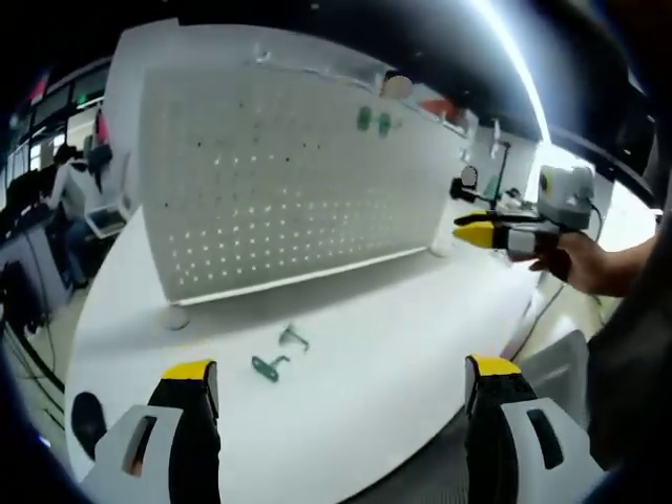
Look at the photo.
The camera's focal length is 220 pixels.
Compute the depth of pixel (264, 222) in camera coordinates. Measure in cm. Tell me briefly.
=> I'd say 33.3 centimetres.
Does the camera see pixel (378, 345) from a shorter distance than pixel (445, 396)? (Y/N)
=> N.
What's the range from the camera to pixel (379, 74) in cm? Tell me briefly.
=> That's 213.6 centimetres.
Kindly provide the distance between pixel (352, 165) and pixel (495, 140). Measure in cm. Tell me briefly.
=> Best guess: 212.8 centimetres.
